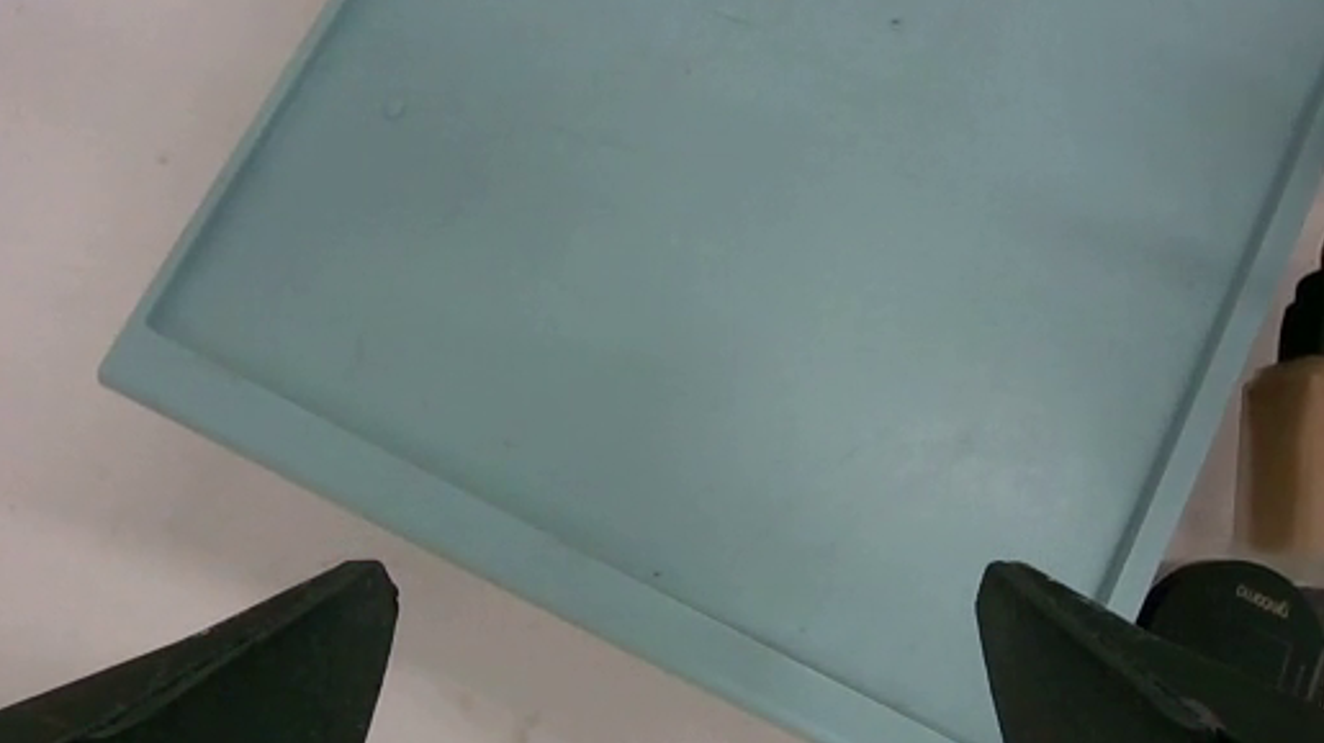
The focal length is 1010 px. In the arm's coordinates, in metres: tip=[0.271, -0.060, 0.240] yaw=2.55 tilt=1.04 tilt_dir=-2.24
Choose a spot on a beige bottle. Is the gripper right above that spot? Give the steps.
Beige bottle: at (1320, 456)
Spot straight below the gripper: (667, 597)
Gap right in the picture: about 0.199 m
Gap up in the picture: about 0.043 m
Picture right, in the arm's axes = (cos(yaw), sin(yaw)) = (cos(2.55), sin(2.55)) = (-0.830, 0.558)
Picture up, in the arm's axes = (-sin(yaw), cos(yaw)) = (-0.558, -0.830)
Move = gap right * picture right + gap up * picture up = 0.199 * (-0.830, 0.558) + 0.043 * (-0.558, -0.830) = (-0.189, 0.075) m
Goal = tip + move = (0.271, -0.060) + (-0.189, 0.075) = (0.082, 0.015) m
Length of the move = sqrt((-0.189)^2 + 0.075^2) = 0.203 m
Lined up (within 0.02 m)? 0.203 >= 0.02, so no
